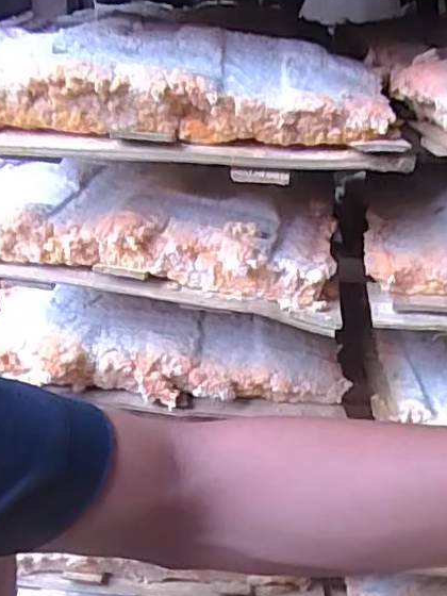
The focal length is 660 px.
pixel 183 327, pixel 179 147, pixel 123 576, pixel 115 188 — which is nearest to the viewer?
pixel 179 147

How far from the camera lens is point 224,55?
0.32m

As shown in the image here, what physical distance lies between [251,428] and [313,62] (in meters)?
0.18

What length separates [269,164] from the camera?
0.962 ft

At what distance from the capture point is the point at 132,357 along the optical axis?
0.38m

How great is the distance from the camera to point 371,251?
35.5 cm

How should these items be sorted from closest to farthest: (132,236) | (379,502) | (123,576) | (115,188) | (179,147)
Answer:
(379,502)
(179,147)
(132,236)
(115,188)
(123,576)

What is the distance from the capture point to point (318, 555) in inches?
10.60

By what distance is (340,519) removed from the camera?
0.27 m

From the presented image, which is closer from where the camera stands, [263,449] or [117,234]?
[263,449]

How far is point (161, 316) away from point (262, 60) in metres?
0.17

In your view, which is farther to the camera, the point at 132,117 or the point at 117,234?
the point at 117,234

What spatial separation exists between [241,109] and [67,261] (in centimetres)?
11.9

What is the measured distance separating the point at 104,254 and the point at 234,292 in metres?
0.07

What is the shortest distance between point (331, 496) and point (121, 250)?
0.15 m

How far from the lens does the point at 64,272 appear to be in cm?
33.9

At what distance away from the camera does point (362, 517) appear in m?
0.26

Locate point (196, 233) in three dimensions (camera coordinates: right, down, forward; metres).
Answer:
(-0.014, -0.032, 0.329)

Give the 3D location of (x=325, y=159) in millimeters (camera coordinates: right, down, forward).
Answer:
(45, -61, 294)

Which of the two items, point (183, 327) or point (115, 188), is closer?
point (115, 188)

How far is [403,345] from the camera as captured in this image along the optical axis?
436mm

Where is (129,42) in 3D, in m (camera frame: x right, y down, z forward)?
(-0.045, -0.123, 0.318)

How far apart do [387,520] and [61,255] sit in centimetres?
19.8
